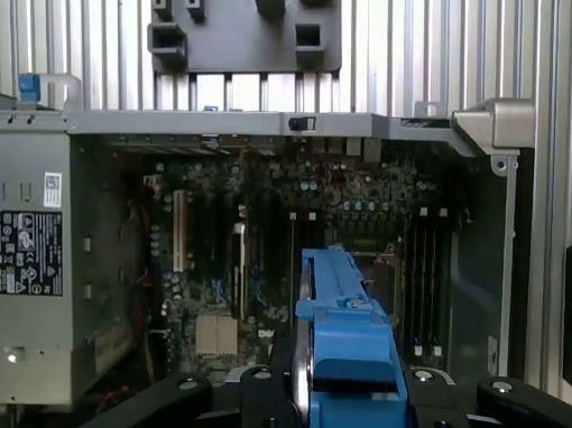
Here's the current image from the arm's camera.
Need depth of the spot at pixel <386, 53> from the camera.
around 47.7 centimetres

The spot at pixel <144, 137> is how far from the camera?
around 34.2 centimetres

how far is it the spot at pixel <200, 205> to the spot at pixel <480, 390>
around 39.8 centimetres

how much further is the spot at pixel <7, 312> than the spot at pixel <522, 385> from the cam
around 23.2 centimetres

